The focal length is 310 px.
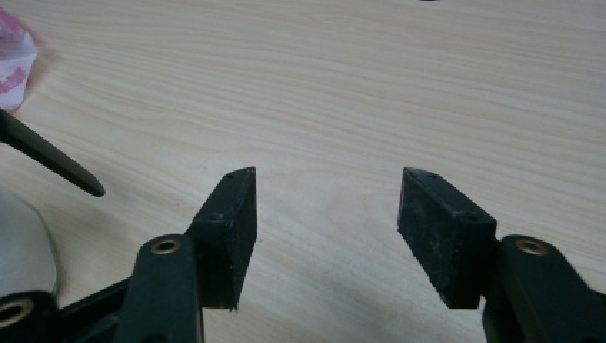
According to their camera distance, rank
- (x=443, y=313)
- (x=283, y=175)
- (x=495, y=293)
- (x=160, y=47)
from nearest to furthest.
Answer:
(x=495, y=293) < (x=443, y=313) < (x=283, y=175) < (x=160, y=47)

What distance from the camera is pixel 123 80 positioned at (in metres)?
0.240

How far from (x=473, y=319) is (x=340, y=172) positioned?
0.089m

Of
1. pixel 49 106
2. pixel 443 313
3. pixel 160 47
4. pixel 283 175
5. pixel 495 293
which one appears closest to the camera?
pixel 495 293

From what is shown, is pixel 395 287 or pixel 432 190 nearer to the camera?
pixel 432 190

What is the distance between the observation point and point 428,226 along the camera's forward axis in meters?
0.082

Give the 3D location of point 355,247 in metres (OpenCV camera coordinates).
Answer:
(0.024, 0.035, 0.143)

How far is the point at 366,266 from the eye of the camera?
13.8cm

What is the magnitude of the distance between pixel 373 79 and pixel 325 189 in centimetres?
10.1

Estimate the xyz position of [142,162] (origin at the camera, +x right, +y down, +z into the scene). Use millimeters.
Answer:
(-96, -5, 185)

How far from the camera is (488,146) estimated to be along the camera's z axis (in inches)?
6.91

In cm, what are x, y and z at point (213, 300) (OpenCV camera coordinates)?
(-2.1, 3.1, 7.4)

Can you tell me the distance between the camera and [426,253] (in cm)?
8.3

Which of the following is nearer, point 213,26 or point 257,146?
point 257,146

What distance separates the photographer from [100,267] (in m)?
0.145

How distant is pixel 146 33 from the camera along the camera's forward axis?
0.938 feet

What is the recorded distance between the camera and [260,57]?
0.247 metres

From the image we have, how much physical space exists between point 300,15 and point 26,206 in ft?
0.831

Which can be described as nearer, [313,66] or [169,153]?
[169,153]

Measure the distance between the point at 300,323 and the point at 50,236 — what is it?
137 mm

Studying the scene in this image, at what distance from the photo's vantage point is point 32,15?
0.328 meters

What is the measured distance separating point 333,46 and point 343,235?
0.548ft

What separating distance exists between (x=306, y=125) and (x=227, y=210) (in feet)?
0.422
